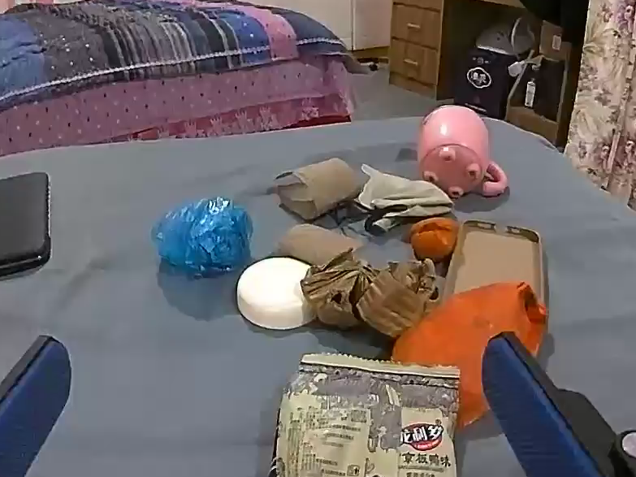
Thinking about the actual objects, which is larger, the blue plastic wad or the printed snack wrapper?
The printed snack wrapper

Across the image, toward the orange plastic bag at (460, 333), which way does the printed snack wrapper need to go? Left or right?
Right

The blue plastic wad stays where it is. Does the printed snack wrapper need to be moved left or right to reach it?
Left

